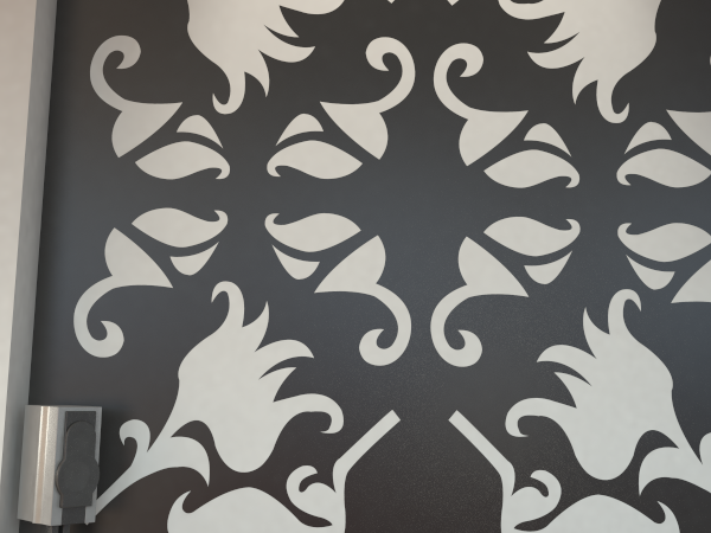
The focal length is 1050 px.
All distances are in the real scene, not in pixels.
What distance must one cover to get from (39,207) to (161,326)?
54cm

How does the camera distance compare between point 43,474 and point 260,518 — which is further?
point 260,518

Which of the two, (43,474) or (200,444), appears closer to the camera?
(43,474)

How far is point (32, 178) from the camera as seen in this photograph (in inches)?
127

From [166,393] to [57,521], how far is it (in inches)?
19.7

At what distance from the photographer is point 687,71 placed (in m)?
3.36

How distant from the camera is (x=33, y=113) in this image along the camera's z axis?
10.5 feet

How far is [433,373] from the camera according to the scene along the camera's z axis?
326cm

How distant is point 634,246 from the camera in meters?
3.29

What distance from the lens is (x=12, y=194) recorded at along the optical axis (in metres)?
3.13

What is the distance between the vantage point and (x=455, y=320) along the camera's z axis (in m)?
3.27

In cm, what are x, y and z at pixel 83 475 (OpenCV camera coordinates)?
(-77, 59, 300)

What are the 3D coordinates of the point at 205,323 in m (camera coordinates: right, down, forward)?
(-0.47, 0.18, 3.28)

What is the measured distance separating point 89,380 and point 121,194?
0.59 metres

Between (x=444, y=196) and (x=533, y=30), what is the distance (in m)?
0.62

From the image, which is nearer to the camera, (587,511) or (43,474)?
(43,474)

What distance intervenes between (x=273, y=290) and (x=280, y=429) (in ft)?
1.40

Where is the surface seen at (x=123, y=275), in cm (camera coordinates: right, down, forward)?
(-73, 3, 330)

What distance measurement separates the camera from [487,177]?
3.32 metres

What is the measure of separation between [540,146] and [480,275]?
459mm

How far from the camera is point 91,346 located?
3.27 meters
